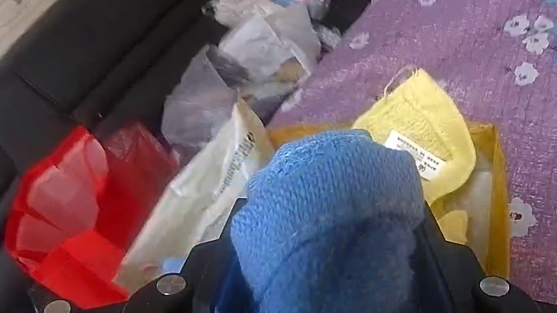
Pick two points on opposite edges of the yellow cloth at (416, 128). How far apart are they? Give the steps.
Actual size ≈ 6.3 cm
Edge pixels: (384, 94), (466, 182)
Size in the image = √((466 - 384)² + (182 - 94)²) = 120 px
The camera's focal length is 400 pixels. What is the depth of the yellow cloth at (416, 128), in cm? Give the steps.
Distance = focal length × actual size / size in the image = 400 × 6.3 / 120 = 21.0 cm
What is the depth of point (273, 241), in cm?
8.0
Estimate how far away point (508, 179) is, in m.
0.214
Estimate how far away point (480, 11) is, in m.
0.330
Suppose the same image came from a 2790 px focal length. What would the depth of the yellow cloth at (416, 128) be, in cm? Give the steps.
Distance = focal length × actual size / size in the image = 2790 × 6.3 / 120 = 146.5 cm
